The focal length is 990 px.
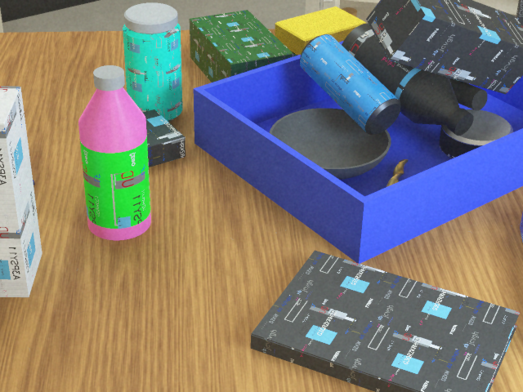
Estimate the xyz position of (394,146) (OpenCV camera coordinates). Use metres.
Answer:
(0.162, -0.060, 1.212)

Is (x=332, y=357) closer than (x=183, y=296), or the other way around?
(x=332, y=357)

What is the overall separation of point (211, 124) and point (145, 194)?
0.549 ft

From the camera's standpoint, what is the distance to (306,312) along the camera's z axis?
3.038 ft

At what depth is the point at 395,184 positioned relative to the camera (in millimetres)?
1006

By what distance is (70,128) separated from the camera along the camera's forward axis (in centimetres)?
124.0

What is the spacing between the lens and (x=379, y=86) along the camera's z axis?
114.5 centimetres

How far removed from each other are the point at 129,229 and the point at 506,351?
0.400 m

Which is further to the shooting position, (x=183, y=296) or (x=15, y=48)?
(x=15, y=48)

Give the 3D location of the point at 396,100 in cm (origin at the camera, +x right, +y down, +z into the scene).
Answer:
(15.5, -11.0, 114.1)

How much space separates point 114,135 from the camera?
38.45 inches

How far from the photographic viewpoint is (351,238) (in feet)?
3.324

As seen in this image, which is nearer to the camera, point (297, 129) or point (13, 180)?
point (13, 180)

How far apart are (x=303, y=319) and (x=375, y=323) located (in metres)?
0.066

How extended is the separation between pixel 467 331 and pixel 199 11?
2889 mm

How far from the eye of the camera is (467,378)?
85.6 cm

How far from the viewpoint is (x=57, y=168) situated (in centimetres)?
116.1
